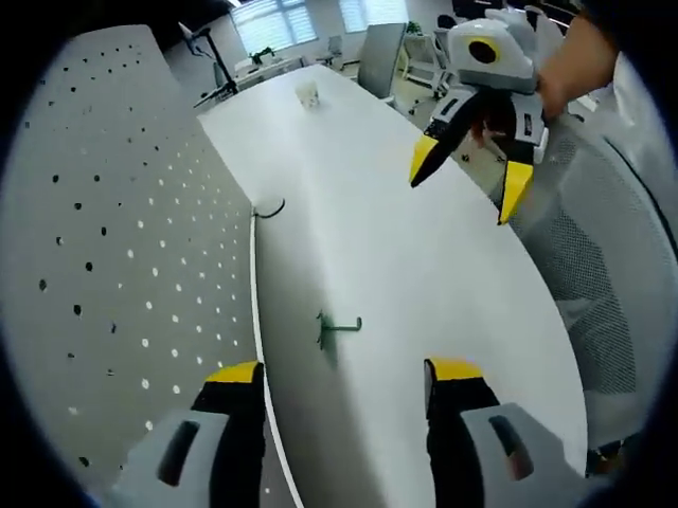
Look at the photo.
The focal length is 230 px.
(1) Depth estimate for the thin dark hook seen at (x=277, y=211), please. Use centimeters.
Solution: 34.7cm.
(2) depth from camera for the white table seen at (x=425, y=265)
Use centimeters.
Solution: 24.9cm.
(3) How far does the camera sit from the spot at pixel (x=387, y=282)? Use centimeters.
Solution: It's roughly 24.8cm from the lens.
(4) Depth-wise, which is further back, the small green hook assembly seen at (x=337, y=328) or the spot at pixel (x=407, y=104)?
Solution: The farther one is the spot at pixel (x=407, y=104).
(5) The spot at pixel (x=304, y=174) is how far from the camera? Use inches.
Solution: Estimated at 15.2in.
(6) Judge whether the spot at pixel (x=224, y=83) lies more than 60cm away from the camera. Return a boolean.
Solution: True
